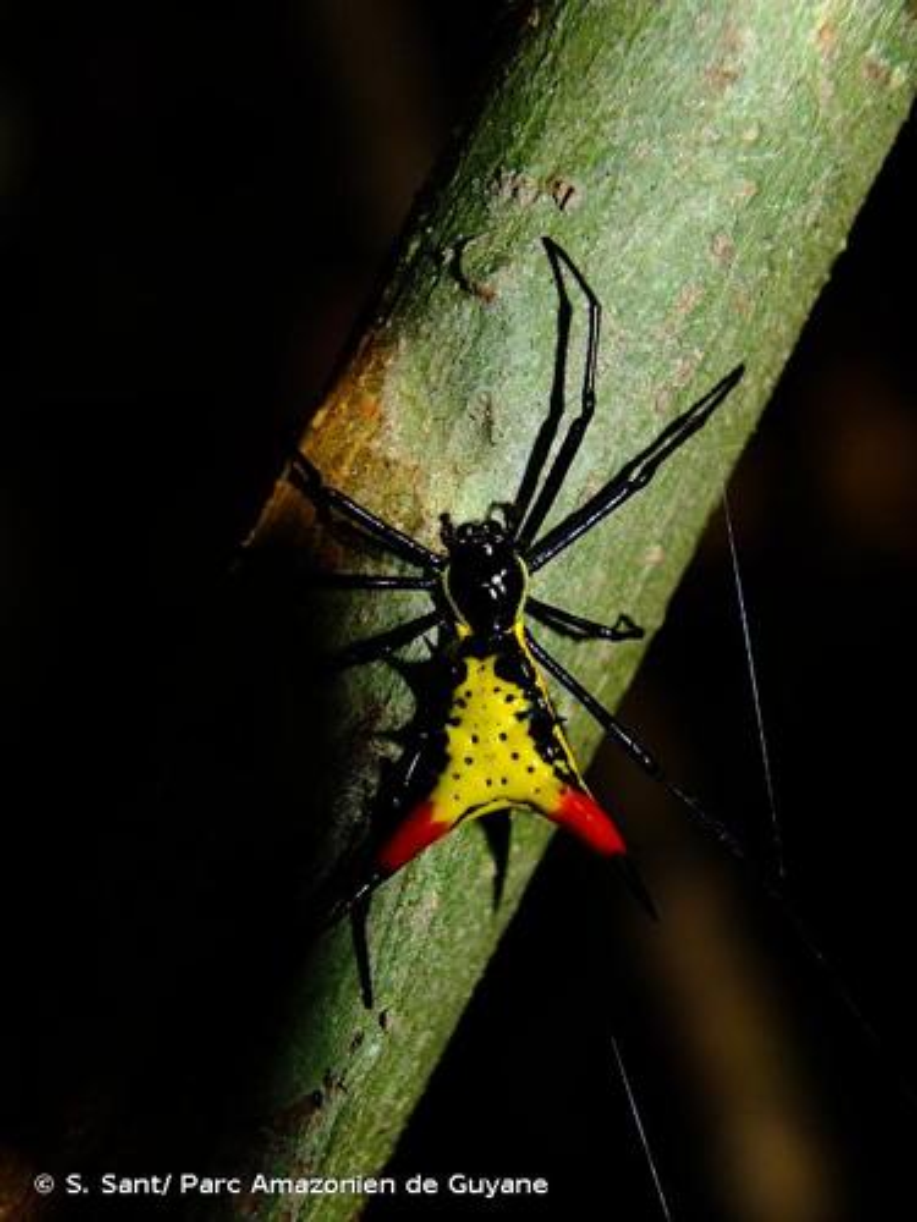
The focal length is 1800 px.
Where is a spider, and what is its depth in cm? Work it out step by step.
Pixel: (495, 634)
Edges: (480, 815), (568, 257)
Span in the image = sqrt((568 - 480)**2 + (815 - 257)**2) = 565 px
True span ~ 2.1 cm
Distance = focal length * true span / span in the image = 1800 * 2.1 / 565 = 6.7 cm
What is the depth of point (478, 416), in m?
0.06
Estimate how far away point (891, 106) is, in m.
0.06
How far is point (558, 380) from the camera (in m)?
0.06
